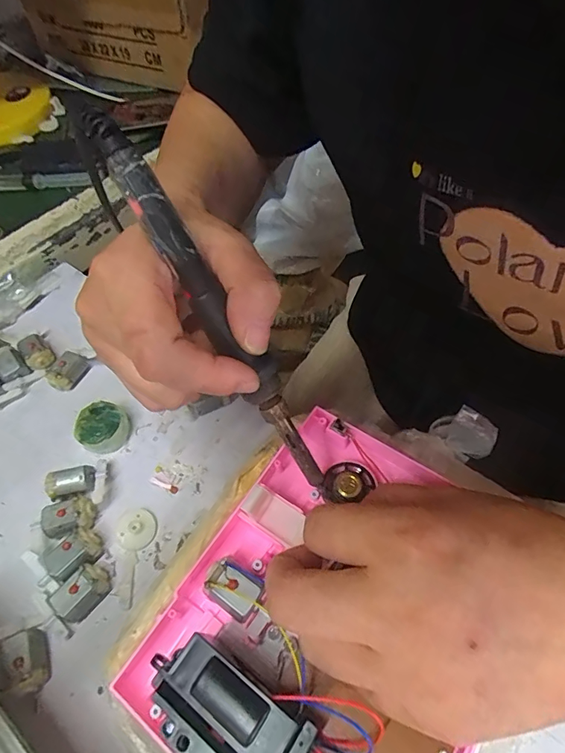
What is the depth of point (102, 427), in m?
0.291
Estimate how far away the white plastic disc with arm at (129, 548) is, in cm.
25.6
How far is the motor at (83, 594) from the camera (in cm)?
24.2
